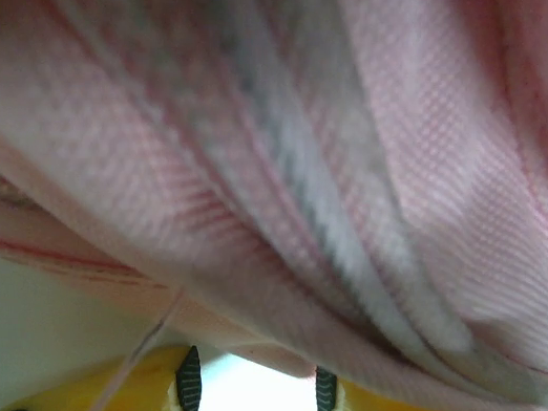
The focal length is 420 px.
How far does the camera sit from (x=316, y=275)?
2.73 inches

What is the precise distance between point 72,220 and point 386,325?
0.056 m

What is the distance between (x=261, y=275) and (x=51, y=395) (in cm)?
4.0

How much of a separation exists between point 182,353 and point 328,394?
31mm

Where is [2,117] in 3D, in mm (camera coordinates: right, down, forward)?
(-37, -12, 54)

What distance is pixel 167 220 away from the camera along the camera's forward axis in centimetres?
6.2

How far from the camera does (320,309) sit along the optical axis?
7.2cm

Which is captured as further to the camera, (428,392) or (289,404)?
(289,404)

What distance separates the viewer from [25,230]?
0.068m

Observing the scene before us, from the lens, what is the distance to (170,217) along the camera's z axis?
0.204 ft

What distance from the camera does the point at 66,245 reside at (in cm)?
7.0

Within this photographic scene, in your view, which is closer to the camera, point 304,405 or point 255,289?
point 255,289

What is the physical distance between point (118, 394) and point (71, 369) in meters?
0.016

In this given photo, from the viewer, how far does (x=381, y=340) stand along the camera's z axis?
3.03 inches

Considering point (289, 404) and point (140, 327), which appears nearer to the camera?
point (140, 327)

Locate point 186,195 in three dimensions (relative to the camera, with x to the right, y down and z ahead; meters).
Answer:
(-0.013, -0.001, 0.062)

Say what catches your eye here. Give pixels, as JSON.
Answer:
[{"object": "loose pink thread", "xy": [143, 351]}]

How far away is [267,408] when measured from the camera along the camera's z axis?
0.109 metres
